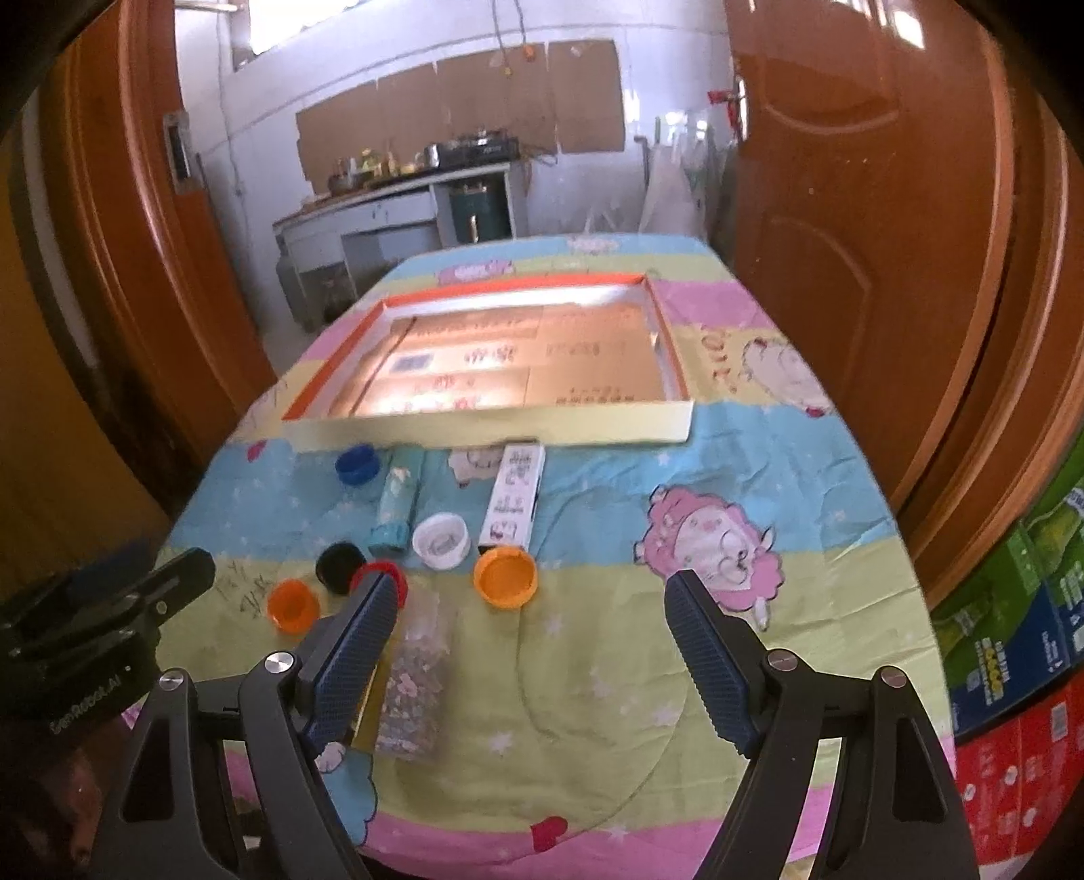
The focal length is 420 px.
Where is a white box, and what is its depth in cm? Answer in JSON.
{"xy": [515, 498], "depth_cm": 22.9}
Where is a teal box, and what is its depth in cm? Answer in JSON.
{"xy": [398, 498], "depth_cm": 24.3}
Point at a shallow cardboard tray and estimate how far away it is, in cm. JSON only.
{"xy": [488, 430], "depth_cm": 26.6}
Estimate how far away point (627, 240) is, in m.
0.608
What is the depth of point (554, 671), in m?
0.167
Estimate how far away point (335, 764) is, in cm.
13.8
